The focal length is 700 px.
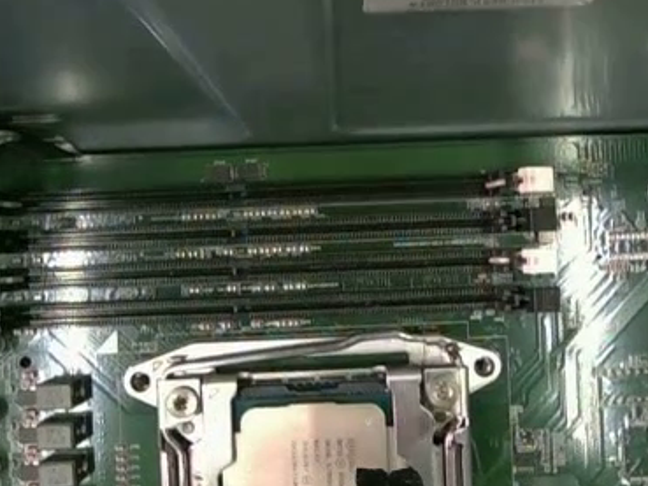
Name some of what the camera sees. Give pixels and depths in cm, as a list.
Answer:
- cpu cover (315, 376): 18.6 cm

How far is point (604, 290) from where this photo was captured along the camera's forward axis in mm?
190

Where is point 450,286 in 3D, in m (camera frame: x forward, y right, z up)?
(0.189, 0.035, -0.012)

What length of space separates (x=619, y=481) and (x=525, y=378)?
3.9 centimetres

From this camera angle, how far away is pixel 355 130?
0.18 m

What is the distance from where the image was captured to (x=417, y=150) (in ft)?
0.62

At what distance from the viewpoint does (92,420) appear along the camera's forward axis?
0.635 ft

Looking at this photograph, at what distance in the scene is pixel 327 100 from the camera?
14.5cm

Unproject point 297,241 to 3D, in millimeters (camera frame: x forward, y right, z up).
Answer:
(190, -7, 1)

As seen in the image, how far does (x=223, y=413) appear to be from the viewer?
18.6 centimetres

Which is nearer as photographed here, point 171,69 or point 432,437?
point 171,69

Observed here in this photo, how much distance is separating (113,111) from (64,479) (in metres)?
0.10

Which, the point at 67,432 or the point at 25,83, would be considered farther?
the point at 67,432

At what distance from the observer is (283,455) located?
184mm

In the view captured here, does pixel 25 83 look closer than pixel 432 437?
Yes

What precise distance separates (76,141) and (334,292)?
0.08m

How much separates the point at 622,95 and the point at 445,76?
0.146 feet

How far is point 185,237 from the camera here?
0.19 m
